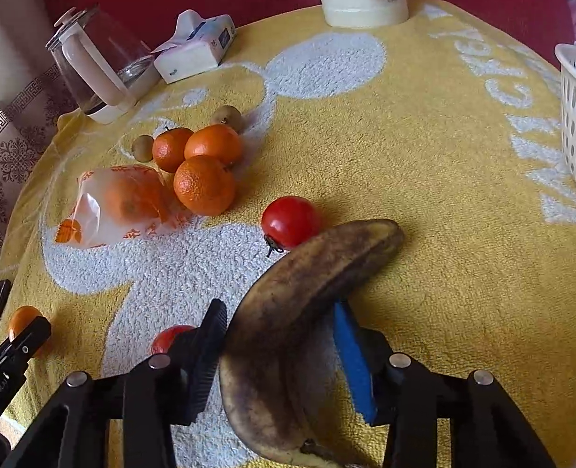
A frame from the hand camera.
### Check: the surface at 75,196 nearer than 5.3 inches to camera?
No.

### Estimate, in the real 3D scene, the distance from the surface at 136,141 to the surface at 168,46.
7.6 inches.

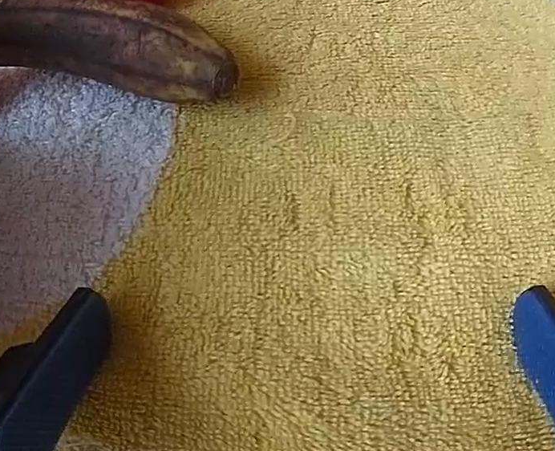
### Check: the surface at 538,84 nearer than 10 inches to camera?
Yes.

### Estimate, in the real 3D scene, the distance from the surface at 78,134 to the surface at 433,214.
4.1 inches.

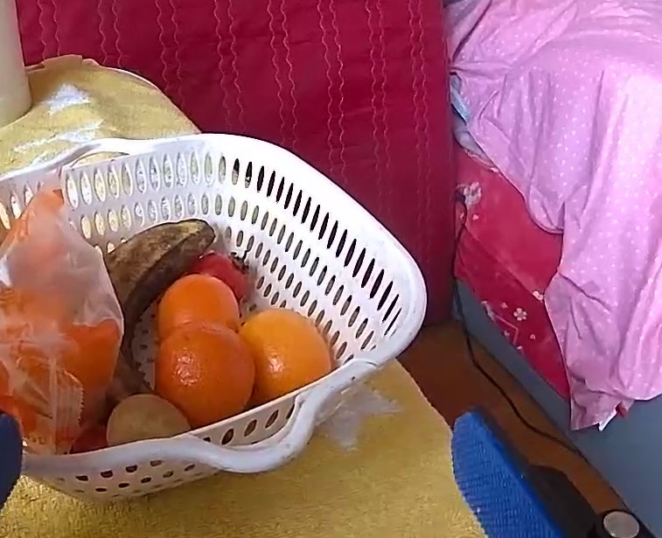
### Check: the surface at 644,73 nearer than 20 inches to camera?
No.

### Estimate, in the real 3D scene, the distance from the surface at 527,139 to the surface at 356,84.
14.9 inches.

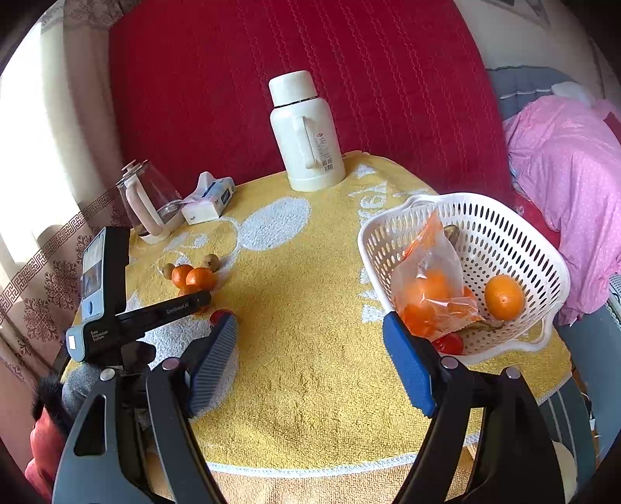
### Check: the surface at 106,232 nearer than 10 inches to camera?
Yes.

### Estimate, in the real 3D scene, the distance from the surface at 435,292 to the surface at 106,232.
10.2 inches.

